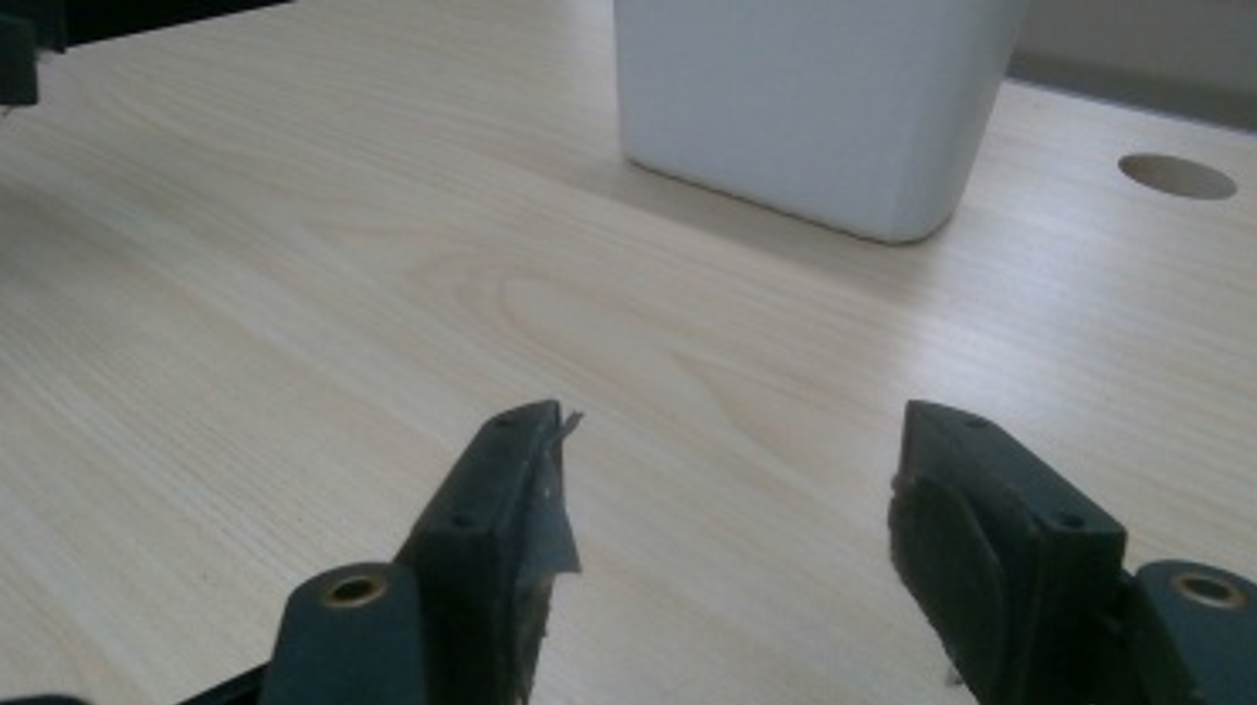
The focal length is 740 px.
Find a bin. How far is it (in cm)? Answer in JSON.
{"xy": [818, 103], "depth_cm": 25.4}
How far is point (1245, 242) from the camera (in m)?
0.284
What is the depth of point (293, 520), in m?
0.175
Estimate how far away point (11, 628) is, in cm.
15.3
